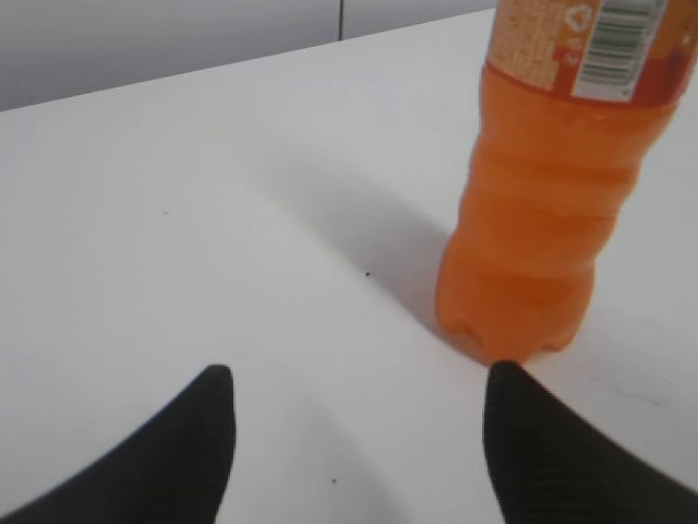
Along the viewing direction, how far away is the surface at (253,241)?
33.3 cm.
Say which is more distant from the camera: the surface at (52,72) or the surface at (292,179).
The surface at (52,72).
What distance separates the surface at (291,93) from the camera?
48.5 cm.
